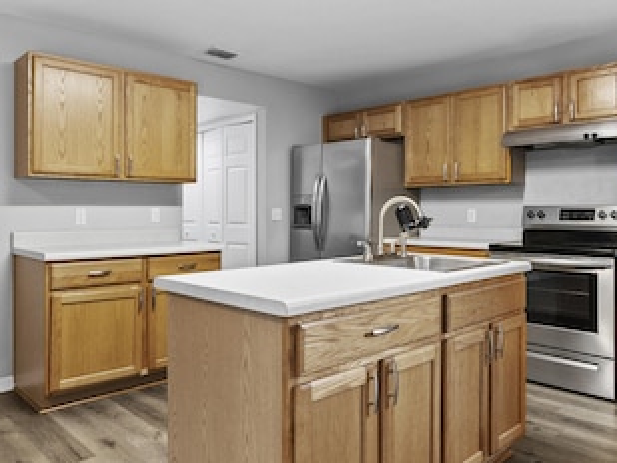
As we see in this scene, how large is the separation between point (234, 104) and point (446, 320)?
11.5 feet

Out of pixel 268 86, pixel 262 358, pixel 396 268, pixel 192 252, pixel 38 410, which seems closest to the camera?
pixel 262 358

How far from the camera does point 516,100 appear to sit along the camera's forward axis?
432 centimetres

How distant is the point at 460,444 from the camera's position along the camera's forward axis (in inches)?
88.7

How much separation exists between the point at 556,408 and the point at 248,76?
3.51 m

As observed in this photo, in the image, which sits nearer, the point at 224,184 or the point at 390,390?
the point at 390,390

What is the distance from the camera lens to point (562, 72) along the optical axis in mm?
4105

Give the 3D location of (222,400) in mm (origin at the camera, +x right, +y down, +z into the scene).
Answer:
(-271, 511, 1699)

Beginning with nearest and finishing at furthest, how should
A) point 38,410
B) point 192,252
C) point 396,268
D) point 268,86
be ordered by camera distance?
point 396,268 < point 38,410 < point 192,252 < point 268,86

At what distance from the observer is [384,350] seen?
183 cm

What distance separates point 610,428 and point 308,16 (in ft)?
9.80

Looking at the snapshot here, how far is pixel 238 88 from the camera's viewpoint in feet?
16.1

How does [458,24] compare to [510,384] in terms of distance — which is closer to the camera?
[510,384]

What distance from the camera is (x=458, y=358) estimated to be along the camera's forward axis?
220 centimetres

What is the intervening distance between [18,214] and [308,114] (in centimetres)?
307

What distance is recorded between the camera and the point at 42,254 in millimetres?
3058

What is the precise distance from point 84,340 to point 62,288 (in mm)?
340

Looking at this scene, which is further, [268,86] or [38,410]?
[268,86]

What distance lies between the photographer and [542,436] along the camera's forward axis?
3.02 meters

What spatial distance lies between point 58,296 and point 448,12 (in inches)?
120

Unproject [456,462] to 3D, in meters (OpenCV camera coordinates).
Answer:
(0.55, 0.87, 2.23)

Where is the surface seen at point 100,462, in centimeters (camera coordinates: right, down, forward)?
(-96, 106, 252)

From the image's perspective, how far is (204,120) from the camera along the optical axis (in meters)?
5.84
